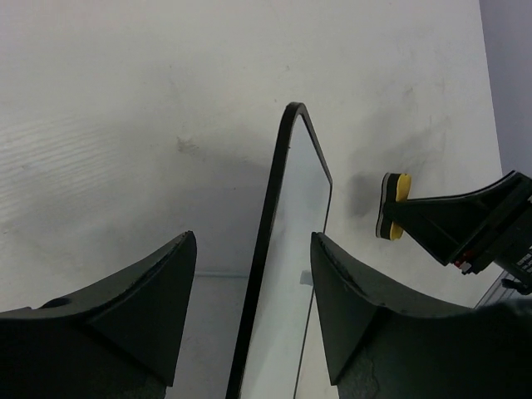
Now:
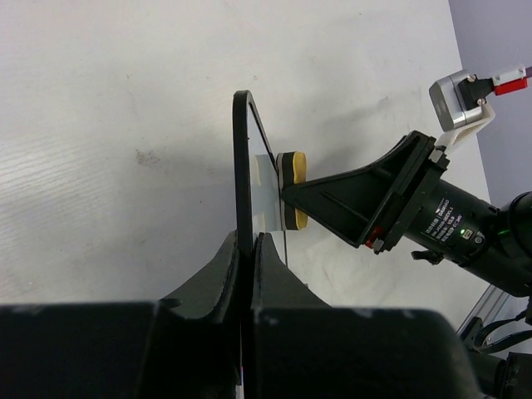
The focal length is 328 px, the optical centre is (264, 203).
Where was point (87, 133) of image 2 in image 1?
[133, 121]
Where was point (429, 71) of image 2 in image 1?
[454, 62]
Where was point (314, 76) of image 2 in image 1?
[343, 67]
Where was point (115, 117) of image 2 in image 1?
[158, 106]
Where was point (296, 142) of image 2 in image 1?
[323, 133]
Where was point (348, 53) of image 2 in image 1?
[377, 44]
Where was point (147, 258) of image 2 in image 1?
hidden
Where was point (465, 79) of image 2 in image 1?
moved
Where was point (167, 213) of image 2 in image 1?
[204, 198]
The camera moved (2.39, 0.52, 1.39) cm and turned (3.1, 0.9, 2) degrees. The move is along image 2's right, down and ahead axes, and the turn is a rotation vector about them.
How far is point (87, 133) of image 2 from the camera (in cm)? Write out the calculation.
In image 1: (133, 121)
Lens distortion: small
Without the rotation = (133, 121) rotated by (-3.1, -0.9, -2) degrees = (126, 144)
Disparity in x = 126 - 87 = 39 px
Pixels from centre = 126 - 264 = -138 px
Depth = (focal length * move right - pixels from centre * move ahead) / disparity = (328 * 2.39 - (-138) * 1.39) / 39 = (783.92 - (-191.82)) / 39 = 975.74 / 39 = 25.0 cm
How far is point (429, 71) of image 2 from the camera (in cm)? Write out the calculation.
In image 1: (454, 62)
Lens distortion: small
Without the rotation = (454, 62) rotated by (-3.1, -0.9, -2) degrees = (439, 77)
Disparity in x = 439 - 429 = 10 px
Pixels from centre = 439 - 264 = 175 px
Depth = (focal length * move right - pixels from centre * move ahead) / disparity = (328 * 2.39 - 175 * 1.39) / 10 = (783.92 - 243.25) / 10 = 540.67 / 10 = 54.1 cm
